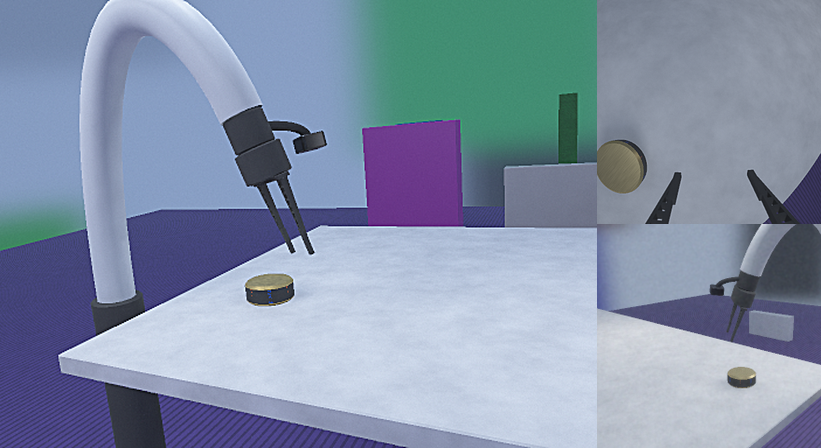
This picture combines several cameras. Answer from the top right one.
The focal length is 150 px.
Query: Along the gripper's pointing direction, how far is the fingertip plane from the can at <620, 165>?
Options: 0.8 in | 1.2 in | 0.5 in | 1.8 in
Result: 1.8 in
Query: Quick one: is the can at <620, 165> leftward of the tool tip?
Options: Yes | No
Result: Yes
